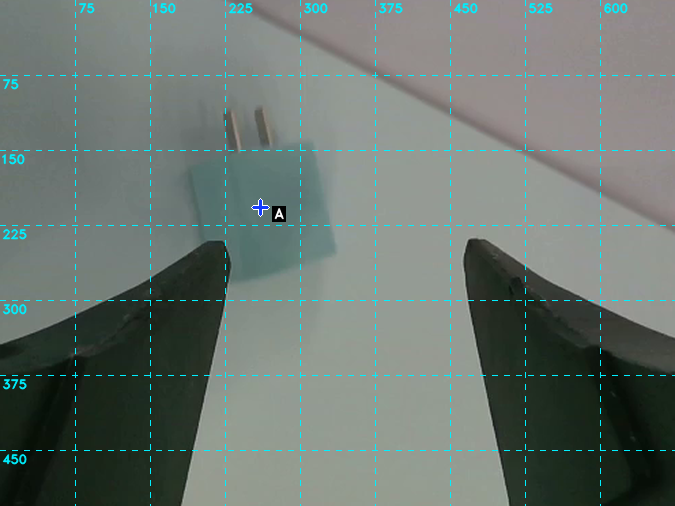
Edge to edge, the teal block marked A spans 4 cm.
